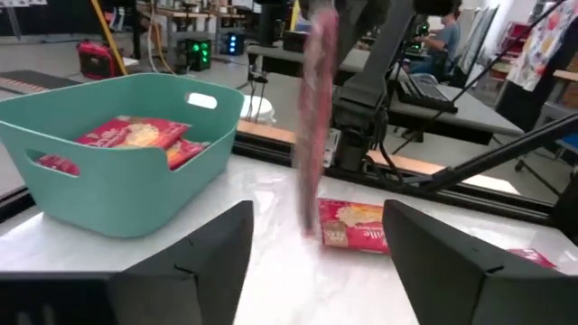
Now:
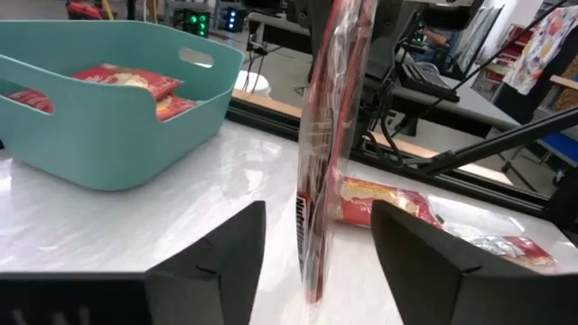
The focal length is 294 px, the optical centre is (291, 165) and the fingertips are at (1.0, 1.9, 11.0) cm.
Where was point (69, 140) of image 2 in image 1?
[93, 197]
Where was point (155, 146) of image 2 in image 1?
[169, 193]
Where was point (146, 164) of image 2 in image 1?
[162, 210]
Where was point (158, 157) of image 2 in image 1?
[172, 200]
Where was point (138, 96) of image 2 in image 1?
[151, 154]
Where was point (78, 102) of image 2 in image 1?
[99, 165]
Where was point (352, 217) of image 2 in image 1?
[356, 243]
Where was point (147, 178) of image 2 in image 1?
[165, 220]
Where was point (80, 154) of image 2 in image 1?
[104, 208]
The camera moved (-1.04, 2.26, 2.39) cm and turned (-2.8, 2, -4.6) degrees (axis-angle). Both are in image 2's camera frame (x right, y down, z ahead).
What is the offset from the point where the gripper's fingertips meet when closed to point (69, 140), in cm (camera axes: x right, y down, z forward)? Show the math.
In image 1: (93, 197)
Lens distortion: small
Without the rotation = (93, 197) rotated by (2.8, -2, 4.6) degrees = (77, 166)
Parallax in y = 166 - 140 = 26 px
Pixels from centre = 166 - 165 = 1 px
Depth = (focal length * move down - pixels from centre * move ahead) / parallax = (294 * 2.26 - 1 * 2.39) / 26 = (664.44 - 2.39) / 26 = 662.05 / 26 = 25.5 cm
Right of the camera ≈ -19.5 cm
Down from the camera ≈ -2.2 cm
Offset = (right, down, depth) - fingertips = (-19.5, -2.2, 25.5) - (1.0, 1.9, 11.0) = (-20.5, -4.1, 14.5) cm
Between the fingers? no
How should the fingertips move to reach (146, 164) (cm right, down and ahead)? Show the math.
In image 1: (162, 210)
Lens distortion: small
Without the rotation = (162, 210) rotated by (2.8, -2, 4.6) degrees = (148, 185)
Parallax in y = 185 - 164 = 21 px
Pixels from centre = 185 - 165 = 20 px
Depth = (focal length * move down - pixels from centre * move ahead) / parallax = (294 * 2.26 - 20 * 2.39) / 21 = (664.44 - 47.8) / 21 = 616.64 / 21 = 29.4 cm
Right of the camera = (x - centre x) * depth / focal length = (146 - 291) * 29.4 / 294 = -14.5 cm
Down from the camera = (y - centre y) * depth / focal length = (164 - 165) * 29.4 / 294 = -0.1 cm
Offset = (right, down, depth) - fingertips = (-14.5, -0.1, 29.4) - (1.0, 1.9, 11.0) = (-15.5, -2.0, 18.4) cm
Between the fingers? no
